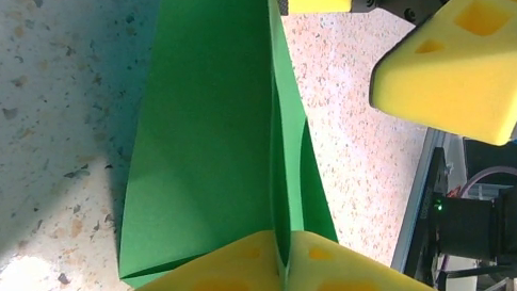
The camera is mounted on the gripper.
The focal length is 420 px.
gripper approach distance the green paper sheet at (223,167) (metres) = 0.028
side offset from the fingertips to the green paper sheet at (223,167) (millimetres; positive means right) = -18
